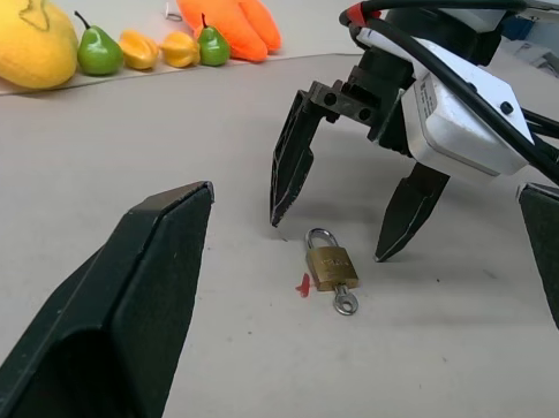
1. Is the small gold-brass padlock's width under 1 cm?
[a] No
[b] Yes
a
